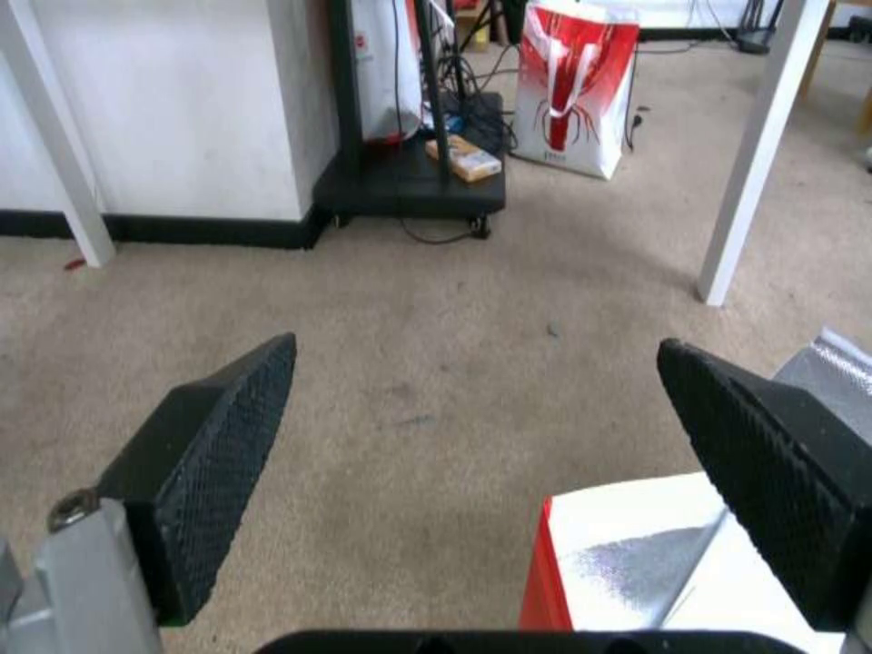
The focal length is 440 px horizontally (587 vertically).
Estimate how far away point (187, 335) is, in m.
0.748
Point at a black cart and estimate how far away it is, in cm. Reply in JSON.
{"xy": [408, 172], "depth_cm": 99.9}
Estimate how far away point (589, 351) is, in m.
0.706
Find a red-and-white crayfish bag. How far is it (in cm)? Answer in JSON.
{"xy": [574, 86], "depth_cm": 108.5}
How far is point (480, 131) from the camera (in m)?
1.160
